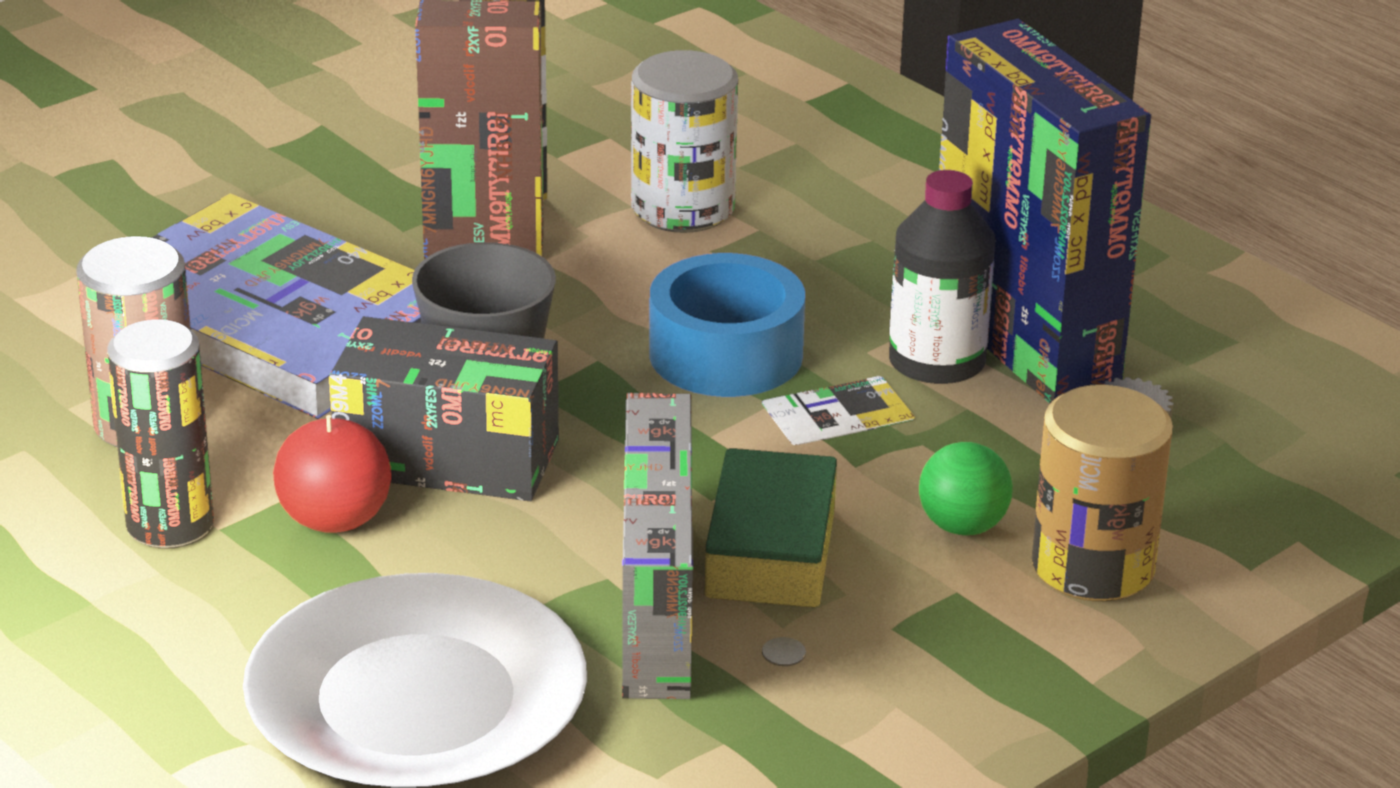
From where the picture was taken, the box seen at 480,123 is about 2.09 m away.
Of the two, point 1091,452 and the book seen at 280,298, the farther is the book seen at 280,298.
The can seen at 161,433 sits 1.82 m from the camera.
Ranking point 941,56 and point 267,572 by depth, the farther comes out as point 941,56.
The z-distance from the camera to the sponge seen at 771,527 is 1.83 m.
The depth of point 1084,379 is 2.01 m.
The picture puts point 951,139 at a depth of 2.04 m.
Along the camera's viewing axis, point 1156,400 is 1.99 m out.
